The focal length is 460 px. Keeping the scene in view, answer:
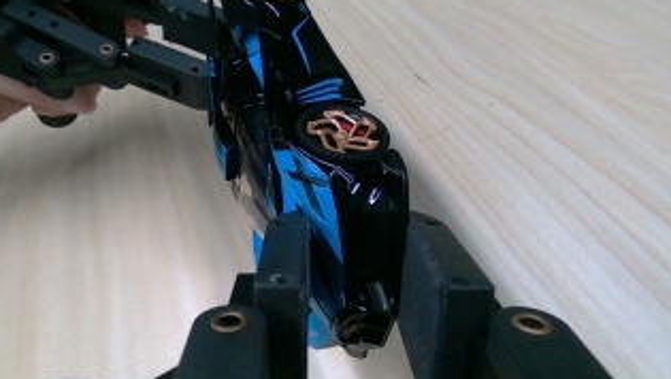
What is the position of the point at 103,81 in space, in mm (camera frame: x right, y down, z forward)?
(-97, -45, 189)

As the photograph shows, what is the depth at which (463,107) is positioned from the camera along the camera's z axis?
247mm

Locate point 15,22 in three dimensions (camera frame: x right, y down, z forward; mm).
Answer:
(-131, -69, 184)

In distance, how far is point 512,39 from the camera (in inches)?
10.76

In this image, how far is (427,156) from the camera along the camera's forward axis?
0.231 m

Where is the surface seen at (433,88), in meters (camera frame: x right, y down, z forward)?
(0.053, -0.055, 0.262)

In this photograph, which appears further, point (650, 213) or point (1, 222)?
point (1, 222)

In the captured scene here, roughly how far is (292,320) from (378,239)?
3.3cm

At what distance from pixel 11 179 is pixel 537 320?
34.6cm

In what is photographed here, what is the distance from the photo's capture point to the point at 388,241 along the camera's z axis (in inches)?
3.87

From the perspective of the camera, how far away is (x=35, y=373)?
199mm

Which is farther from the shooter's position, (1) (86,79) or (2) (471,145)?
(2) (471,145)

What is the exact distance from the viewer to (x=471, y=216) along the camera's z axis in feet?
0.664

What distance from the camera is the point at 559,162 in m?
0.210

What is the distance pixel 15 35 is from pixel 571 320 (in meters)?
0.235

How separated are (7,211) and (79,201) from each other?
0.056 meters

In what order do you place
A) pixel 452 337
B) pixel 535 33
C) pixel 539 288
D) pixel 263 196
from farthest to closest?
pixel 535 33
pixel 539 288
pixel 263 196
pixel 452 337

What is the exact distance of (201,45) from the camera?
8.74 inches

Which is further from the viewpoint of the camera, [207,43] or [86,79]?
[207,43]

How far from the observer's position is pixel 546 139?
0.221 meters

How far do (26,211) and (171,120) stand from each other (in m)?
0.107

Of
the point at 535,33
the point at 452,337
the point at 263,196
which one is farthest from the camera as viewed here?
the point at 535,33

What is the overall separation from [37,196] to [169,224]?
0.113 m
